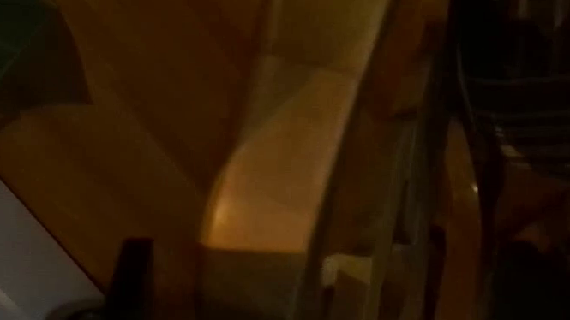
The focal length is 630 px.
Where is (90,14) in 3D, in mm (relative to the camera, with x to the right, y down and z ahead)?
(-337, -254, 1073)

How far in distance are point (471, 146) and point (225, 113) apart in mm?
637

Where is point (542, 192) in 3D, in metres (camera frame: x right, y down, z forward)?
(0.306, 0.040, 0.807)

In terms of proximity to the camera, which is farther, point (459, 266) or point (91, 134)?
point (91, 134)

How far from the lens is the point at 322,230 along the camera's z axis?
0.418 ft

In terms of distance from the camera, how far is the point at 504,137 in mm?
659

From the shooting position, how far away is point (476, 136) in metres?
0.638

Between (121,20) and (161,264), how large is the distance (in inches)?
24.27

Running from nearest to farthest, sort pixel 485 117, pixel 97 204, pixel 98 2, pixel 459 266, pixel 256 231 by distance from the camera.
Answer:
pixel 256 231 < pixel 459 266 < pixel 485 117 < pixel 98 2 < pixel 97 204

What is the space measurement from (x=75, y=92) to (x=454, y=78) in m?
0.798

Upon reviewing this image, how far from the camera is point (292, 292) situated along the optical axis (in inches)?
5.10

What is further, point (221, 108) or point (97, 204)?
point (97, 204)

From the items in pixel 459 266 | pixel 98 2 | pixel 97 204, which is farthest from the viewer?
pixel 97 204

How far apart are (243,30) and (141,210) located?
0.494 meters

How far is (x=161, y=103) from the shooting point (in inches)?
46.24

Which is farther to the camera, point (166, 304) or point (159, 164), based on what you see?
point (166, 304)

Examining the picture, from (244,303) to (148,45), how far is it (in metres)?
1.024

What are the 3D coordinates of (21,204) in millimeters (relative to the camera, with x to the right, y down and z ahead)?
(-609, 103, 1388)

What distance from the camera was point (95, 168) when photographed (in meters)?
1.290

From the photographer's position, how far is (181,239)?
1.395 metres

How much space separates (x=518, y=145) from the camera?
2.175ft

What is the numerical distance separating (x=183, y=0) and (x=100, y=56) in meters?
0.195

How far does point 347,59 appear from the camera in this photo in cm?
12.9
